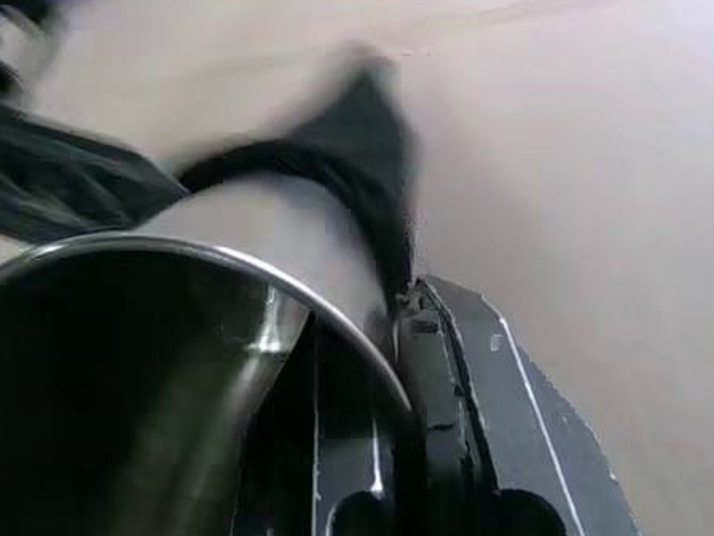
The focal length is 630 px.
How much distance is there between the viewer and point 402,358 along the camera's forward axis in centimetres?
7.3

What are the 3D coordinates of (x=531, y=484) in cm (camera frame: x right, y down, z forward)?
(1.6, 1.9, 5.9)

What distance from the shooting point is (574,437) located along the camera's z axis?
6.5 centimetres

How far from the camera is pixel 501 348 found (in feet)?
0.238

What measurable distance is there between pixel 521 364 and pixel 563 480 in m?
0.014

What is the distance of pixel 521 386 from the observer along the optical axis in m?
0.068

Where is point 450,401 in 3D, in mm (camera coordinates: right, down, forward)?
(9, 14, 67)

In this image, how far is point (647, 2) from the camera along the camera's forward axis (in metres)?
0.267

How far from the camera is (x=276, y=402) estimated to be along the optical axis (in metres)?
0.068

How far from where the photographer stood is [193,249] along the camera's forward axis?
0.063 meters

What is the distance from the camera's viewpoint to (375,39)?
33.7 centimetres

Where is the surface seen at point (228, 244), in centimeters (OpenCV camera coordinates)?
(-1.3, -0.2, 6.5)

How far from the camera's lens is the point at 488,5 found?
0.313 m
